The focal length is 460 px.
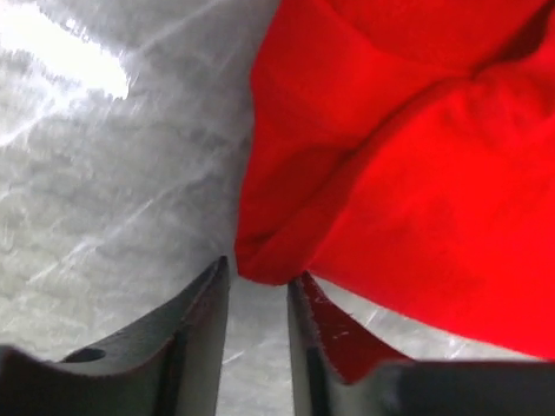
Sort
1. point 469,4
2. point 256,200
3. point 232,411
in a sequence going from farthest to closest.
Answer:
point 232,411 → point 256,200 → point 469,4

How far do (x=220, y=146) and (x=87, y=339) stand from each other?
3.36 inches

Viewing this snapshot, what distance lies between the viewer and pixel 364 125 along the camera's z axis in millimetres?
126

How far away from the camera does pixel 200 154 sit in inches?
5.11

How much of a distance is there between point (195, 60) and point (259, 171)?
0.03 metres

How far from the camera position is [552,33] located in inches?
4.57

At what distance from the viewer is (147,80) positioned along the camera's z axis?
0.12m

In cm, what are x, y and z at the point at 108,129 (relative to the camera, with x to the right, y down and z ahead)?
(-4.5, -2.1, 12.2)

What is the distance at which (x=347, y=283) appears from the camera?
15.7cm

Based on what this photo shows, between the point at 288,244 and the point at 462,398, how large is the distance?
0.360ft

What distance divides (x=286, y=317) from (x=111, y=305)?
6.1 cm

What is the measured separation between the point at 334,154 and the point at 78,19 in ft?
0.24

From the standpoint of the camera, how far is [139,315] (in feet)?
0.51

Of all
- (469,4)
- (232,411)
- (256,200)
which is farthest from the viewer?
(232,411)

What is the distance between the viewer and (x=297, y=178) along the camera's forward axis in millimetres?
135

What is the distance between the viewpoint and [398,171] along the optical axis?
0.14 m

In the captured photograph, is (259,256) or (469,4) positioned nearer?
(469,4)

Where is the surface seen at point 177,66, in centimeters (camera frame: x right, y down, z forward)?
(-2.5, -3.6, 11.7)

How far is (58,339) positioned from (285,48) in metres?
0.12

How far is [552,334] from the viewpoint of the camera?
18.0cm

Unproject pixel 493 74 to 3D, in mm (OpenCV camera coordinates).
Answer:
(56, -35, 121)

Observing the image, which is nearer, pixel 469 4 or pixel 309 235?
pixel 469 4

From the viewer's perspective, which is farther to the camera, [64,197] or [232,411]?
[232,411]
